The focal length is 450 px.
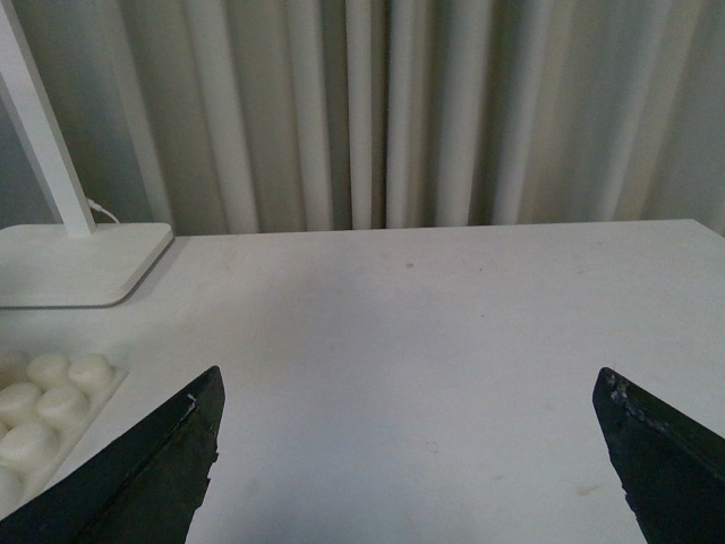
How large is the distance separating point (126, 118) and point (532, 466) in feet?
1.861

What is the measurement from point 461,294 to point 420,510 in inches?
9.74

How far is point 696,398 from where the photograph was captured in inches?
13.17

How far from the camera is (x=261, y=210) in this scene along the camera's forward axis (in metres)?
0.639

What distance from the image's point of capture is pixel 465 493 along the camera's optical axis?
270 mm

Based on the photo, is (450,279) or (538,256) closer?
(450,279)

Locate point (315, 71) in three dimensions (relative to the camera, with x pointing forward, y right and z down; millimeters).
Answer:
(527, -56, -241)

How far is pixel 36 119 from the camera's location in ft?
1.524

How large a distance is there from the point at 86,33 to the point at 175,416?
24.02 inches

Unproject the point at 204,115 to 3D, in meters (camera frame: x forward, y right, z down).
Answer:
(0.574, -0.203, -0.208)

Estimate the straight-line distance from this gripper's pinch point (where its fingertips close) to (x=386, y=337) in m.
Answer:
0.306

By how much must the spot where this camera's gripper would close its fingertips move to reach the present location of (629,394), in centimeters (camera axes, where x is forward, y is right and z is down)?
(-1.3, 4.4, 0.1)

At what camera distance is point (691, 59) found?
1.839 ft

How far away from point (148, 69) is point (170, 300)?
28.7 cm

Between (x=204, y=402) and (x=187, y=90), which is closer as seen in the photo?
(x=204, y=402)

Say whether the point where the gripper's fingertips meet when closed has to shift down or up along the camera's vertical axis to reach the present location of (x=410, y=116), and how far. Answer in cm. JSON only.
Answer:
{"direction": "up", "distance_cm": 21.8}

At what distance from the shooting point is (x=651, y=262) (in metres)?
0.521

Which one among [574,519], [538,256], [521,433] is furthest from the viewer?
[538,256]

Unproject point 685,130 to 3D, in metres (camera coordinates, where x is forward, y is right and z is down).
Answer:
(0.608, 0.440, -0.200)

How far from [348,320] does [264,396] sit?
0.116 m

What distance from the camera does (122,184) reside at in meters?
0.616

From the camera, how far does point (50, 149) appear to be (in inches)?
19.04

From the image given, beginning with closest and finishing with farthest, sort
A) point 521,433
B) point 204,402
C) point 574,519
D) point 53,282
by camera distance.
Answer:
point 204,402, point 574,519, point 521,433, point 53,282

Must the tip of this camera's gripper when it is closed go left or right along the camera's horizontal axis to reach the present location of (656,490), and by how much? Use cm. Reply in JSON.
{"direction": "right", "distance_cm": 4.5}

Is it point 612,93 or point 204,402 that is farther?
point 612,93

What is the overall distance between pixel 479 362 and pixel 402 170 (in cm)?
29.3

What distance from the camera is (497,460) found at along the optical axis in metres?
0.290
